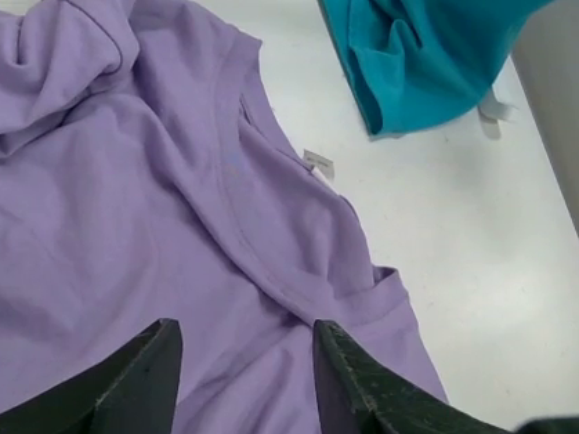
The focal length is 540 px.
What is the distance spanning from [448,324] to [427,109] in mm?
186

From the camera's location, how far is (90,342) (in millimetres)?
238

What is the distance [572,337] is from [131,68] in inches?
19.09

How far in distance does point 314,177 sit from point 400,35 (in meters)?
0.181

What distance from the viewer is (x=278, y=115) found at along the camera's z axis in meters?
0.390

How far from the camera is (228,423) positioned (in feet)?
0.868

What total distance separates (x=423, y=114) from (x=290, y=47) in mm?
135

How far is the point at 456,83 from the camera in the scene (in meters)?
0.498

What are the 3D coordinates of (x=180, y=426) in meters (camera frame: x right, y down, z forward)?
(-0.054, 0.103, 0.255)

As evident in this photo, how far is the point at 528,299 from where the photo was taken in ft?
1.680

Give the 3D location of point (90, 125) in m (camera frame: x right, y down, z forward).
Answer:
(-0.102, -0.047, 0.277)

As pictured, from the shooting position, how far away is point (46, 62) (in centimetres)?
25.6

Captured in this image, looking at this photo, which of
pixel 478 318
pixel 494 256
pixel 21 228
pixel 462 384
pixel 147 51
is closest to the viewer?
pixel 21 228

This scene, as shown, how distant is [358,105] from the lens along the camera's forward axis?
446 millimetres

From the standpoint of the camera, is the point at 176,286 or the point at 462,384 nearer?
the point at 176,286

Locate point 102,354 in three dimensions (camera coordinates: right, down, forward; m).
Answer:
(-0.086, 0.063, 0.240)

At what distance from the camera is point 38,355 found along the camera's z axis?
22.1cm

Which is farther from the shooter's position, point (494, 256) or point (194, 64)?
point (494, 256)

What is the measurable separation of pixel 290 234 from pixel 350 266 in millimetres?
46

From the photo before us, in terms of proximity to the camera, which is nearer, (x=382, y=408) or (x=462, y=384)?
(x=382, y=408)

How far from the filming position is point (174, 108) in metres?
0.322

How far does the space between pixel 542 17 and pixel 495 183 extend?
0.799 ft

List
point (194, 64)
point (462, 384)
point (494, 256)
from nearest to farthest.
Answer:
point (194, 64)
point (462, 384)
point (494, 256)
